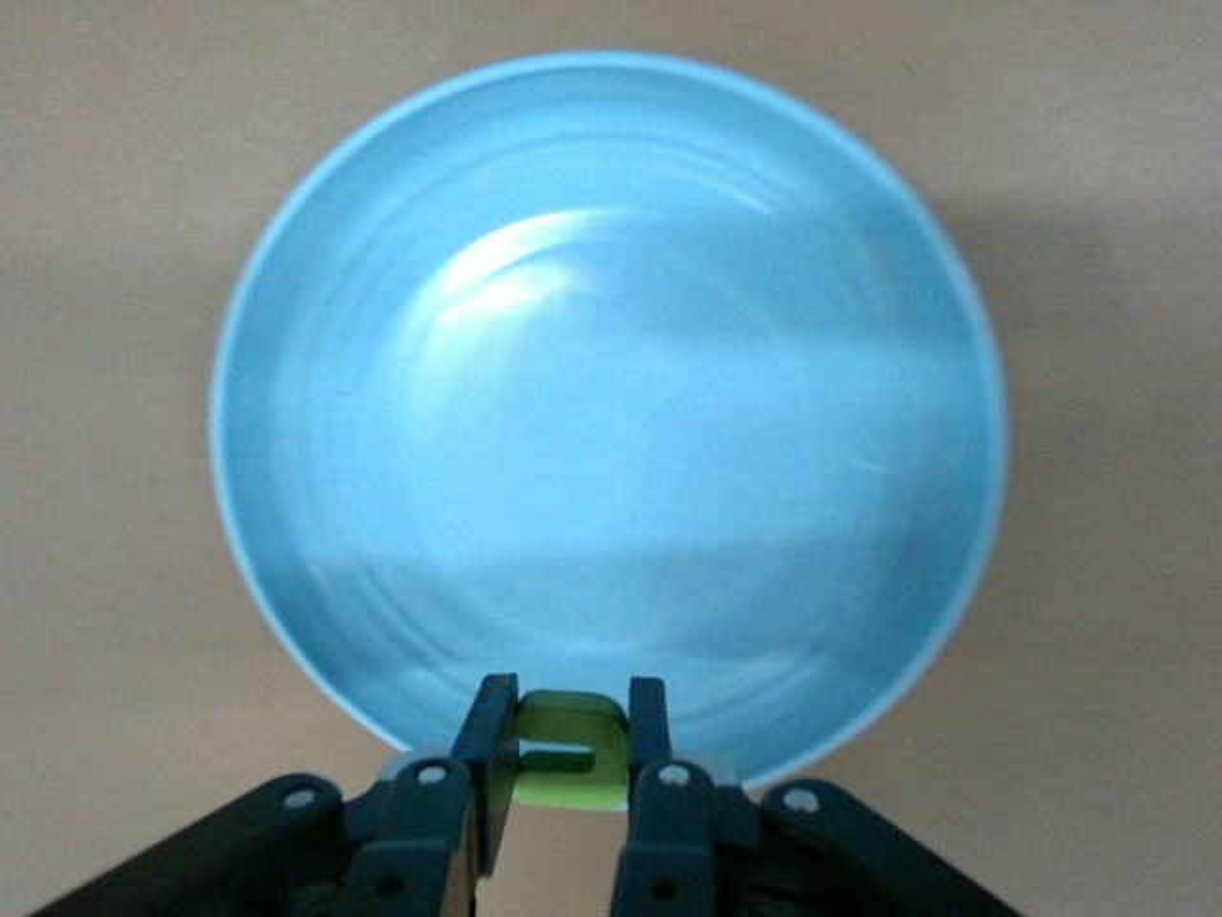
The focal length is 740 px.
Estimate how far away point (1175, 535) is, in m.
0.211
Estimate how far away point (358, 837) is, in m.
0.109
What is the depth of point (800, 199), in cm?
17.8
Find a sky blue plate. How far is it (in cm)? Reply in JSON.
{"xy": [608, 381], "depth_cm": 20.1}
